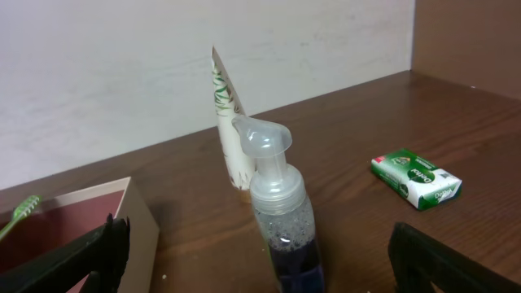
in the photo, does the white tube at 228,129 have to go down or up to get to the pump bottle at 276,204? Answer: down
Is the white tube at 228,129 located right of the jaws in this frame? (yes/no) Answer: no
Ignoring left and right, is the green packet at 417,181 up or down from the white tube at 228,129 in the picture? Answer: down
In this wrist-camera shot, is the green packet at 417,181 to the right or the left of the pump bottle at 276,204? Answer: right
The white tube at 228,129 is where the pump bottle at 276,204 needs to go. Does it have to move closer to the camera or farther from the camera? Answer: farther
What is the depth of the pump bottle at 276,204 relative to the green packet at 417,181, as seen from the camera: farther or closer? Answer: closer
